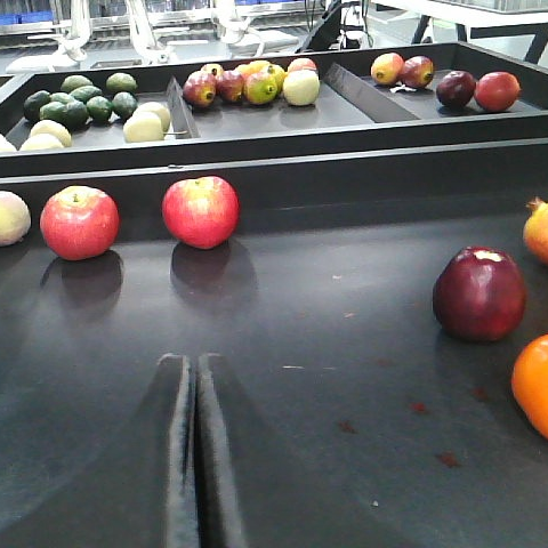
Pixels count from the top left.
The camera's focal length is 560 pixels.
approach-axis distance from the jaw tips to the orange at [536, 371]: 10.1 in.
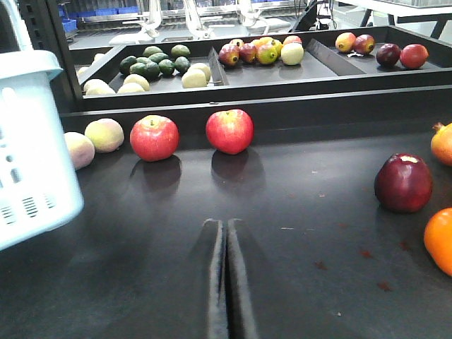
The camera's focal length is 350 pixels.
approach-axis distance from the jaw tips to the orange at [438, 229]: 10.1 in.
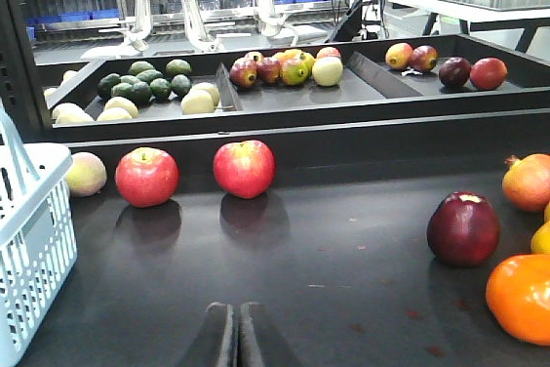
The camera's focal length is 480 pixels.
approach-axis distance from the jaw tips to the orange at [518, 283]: 11.5 in.
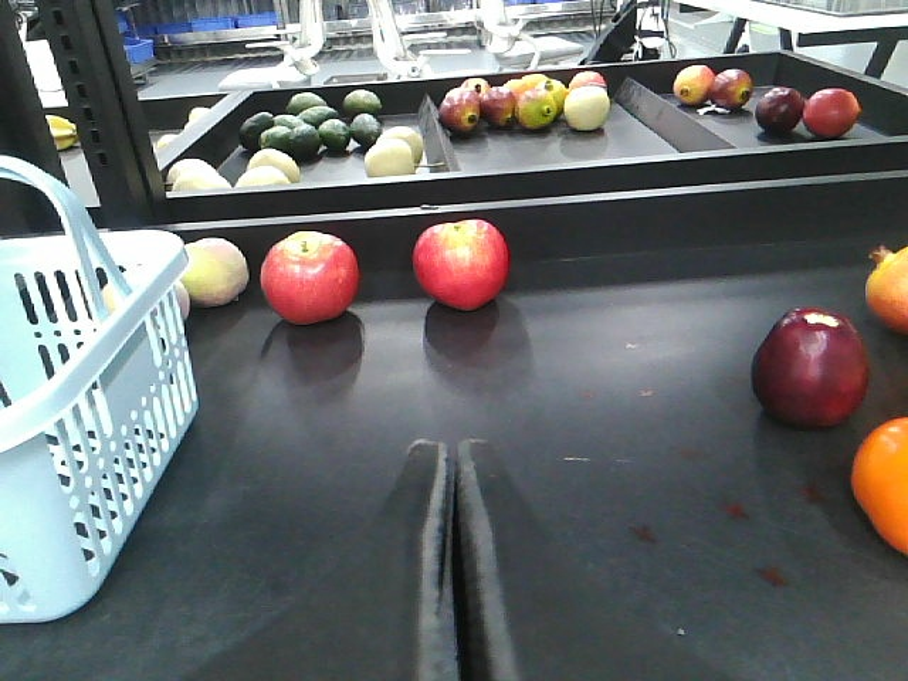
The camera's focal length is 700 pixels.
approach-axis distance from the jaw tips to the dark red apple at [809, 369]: 13.5 in.
